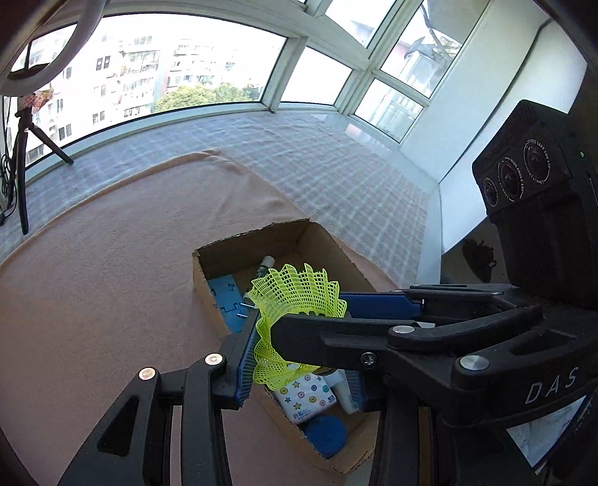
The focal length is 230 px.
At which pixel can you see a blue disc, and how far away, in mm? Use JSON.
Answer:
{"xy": [325, 434], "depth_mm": 181}

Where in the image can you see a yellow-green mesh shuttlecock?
(299, 292)

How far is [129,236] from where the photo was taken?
24.9 cm

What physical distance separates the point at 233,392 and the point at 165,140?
54.8 centimetres

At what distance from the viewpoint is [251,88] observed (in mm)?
649

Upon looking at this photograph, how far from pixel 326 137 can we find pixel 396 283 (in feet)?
2.058

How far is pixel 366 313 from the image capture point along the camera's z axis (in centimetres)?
12.5

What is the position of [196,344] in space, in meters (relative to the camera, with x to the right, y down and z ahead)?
(-0.110, 0.095, 0.213)

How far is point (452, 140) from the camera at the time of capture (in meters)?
1.019

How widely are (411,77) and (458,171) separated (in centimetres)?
67.0

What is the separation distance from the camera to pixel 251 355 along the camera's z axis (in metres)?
0.082

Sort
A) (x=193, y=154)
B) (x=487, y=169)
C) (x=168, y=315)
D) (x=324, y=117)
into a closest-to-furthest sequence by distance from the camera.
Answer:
(x=487, y=169) < (x=168, y=315) < (x=193, y=154) < (x=324, y=117)

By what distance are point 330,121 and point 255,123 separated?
1.724 ft

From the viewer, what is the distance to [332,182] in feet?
1.792

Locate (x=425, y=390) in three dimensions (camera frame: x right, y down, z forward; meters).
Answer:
(0.029, 0.032, 0.041)

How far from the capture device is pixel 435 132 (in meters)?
1.052

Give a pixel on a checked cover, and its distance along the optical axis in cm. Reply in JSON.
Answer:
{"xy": [336, 168], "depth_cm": 61.5}

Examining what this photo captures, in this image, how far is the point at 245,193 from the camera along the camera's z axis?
38.8 centimetres

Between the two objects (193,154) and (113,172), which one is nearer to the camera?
(113,172)

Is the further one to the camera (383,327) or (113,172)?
(113,172)

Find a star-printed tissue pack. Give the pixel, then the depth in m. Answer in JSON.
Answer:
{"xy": [307, 396], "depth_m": 0.188}

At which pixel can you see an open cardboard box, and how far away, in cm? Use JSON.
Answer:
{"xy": [254, 239], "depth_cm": 26.3}
